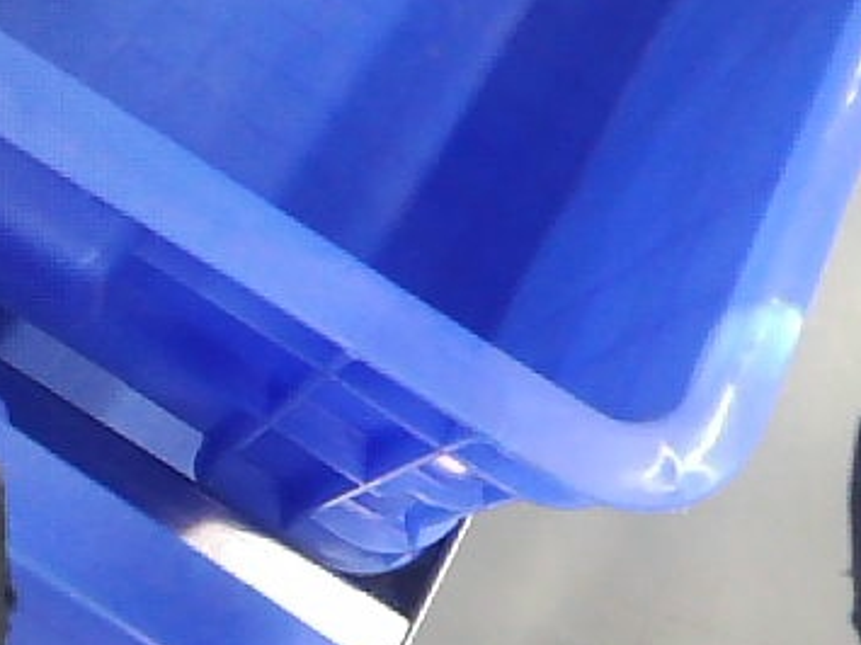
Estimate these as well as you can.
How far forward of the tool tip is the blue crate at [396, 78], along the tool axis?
30.0 cm.
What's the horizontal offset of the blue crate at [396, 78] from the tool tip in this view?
0.4 cm to the left.
